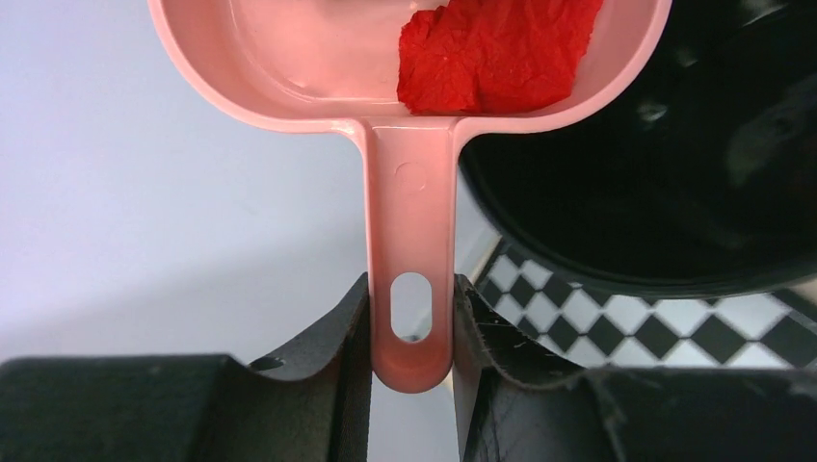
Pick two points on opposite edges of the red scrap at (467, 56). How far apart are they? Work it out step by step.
Real span ≈ 5.7 cm
Endpoints: (400, 56), (582, 56)
Apparent span = 582 - 400 = 182 px
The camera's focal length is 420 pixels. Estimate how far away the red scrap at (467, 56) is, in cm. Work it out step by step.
Depth = focal length * real span / apparent span = 420 * 5.7 / 182 = 13.2 cm
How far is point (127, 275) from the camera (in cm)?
39.5
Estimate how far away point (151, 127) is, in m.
0.325
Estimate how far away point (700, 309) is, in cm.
36.9
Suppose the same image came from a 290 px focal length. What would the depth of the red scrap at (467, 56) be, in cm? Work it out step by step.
Depth = focal length * real span / apparent span = 290 * 5.7 / 182 = 9.1 cm
